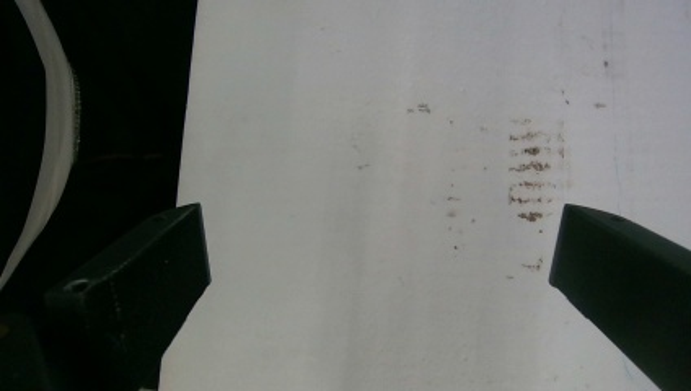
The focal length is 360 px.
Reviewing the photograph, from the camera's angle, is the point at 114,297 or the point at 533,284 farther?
the point at 533,284

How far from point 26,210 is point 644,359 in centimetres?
37.7

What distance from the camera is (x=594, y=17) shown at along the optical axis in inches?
9.97

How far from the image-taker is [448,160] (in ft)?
0.791

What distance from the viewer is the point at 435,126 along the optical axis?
24.3 centimetres

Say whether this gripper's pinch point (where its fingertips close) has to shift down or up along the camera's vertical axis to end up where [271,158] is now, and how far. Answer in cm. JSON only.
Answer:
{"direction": "up", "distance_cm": 3.1}

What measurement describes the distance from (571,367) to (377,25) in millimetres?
265

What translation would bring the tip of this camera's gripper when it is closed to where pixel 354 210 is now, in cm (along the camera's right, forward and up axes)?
(-0.2, 12.4, -0.4)

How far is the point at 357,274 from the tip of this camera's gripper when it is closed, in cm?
12.9

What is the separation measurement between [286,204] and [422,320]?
11.8 centimetres

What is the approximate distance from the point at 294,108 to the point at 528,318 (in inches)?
8.29

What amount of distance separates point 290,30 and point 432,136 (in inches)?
4.84

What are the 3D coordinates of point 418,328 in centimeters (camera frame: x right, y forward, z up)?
(4.8, 23.1, -8.7)

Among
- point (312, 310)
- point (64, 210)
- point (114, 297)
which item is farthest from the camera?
point (64, 210)

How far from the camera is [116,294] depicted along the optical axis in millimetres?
61

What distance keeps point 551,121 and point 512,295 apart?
0.405 feet

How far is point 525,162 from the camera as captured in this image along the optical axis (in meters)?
0.243

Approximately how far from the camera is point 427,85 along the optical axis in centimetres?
24.5

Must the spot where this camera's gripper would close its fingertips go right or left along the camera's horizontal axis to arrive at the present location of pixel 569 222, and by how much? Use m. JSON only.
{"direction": "right", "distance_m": 0.049}

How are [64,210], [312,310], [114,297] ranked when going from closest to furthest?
1. [114,297]
2. [312,310]
3. [64,210]

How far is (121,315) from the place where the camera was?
6.2cm

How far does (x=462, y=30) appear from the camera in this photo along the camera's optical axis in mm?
249

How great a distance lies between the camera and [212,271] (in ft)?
0.755

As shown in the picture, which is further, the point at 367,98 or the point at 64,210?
the point at 64,210

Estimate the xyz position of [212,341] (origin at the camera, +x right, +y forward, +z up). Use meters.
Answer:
(-0.085, 0.226, -0.094)

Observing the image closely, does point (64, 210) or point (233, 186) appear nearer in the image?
point (233, 186)

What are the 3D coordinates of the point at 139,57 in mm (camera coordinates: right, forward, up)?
(-201, 344, 134)
